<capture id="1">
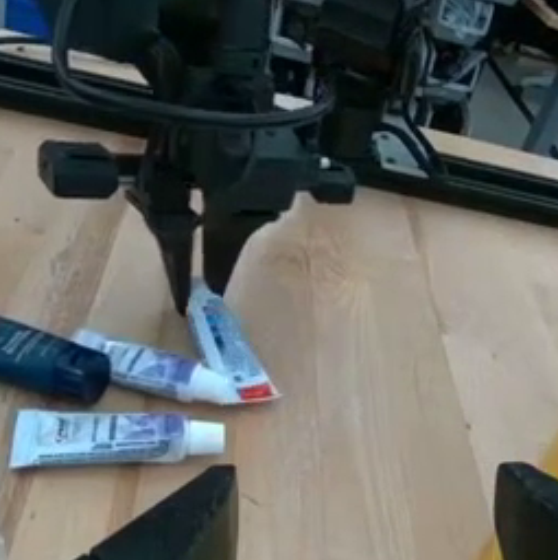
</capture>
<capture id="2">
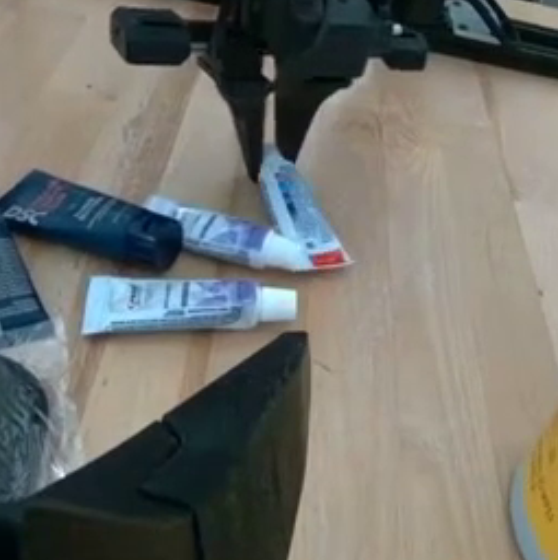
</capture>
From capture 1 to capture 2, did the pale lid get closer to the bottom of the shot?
no
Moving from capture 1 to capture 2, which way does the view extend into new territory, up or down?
down
